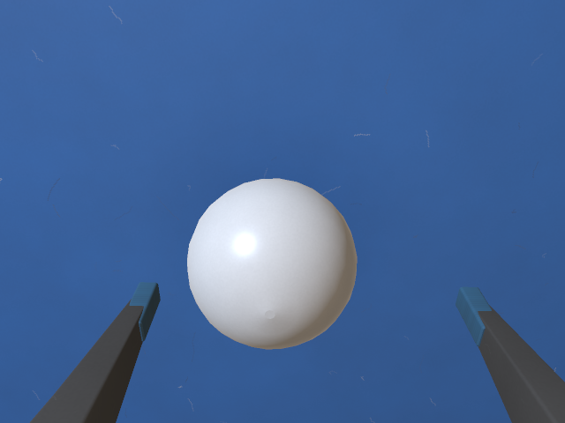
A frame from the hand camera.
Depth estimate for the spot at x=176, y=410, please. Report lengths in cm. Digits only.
25.5

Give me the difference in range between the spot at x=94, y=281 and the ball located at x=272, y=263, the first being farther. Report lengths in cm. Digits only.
7.7

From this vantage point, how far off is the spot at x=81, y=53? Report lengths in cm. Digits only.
17.4

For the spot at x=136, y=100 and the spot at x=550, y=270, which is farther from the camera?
spot at x=550, y=270

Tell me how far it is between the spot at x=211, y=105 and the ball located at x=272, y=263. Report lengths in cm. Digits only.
7.8

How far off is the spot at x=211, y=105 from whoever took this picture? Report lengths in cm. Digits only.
18.2

